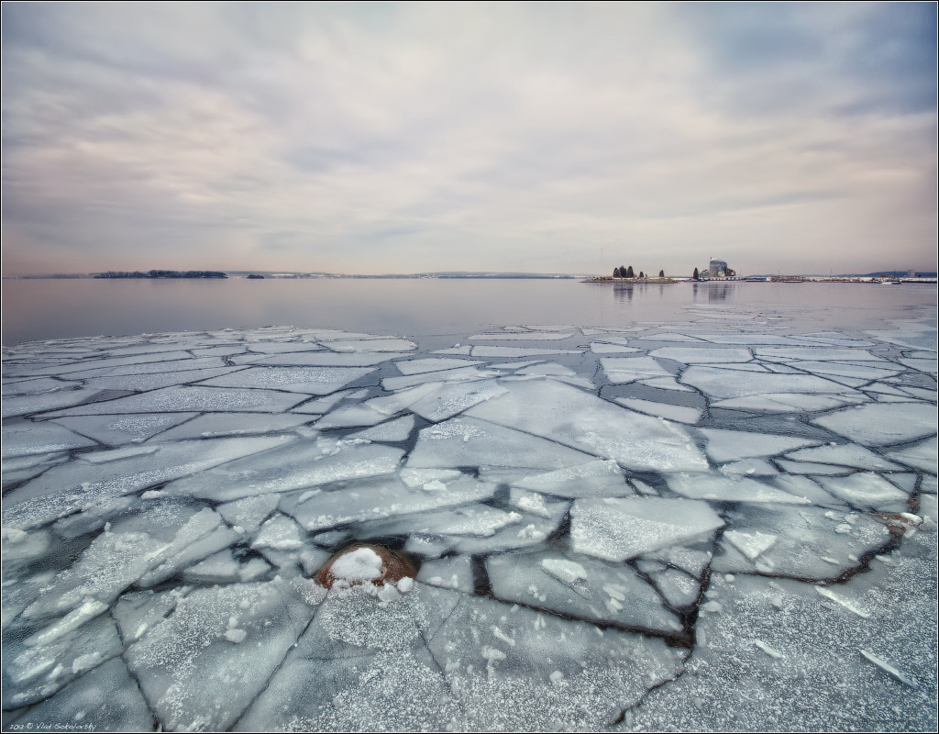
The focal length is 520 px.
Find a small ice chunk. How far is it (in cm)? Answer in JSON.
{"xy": [889, 669], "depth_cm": 211.7}
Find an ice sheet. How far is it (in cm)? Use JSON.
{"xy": [636, 526], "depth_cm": 302.7}
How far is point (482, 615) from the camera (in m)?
2.399
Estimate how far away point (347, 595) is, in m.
2.508
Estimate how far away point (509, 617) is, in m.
2.394
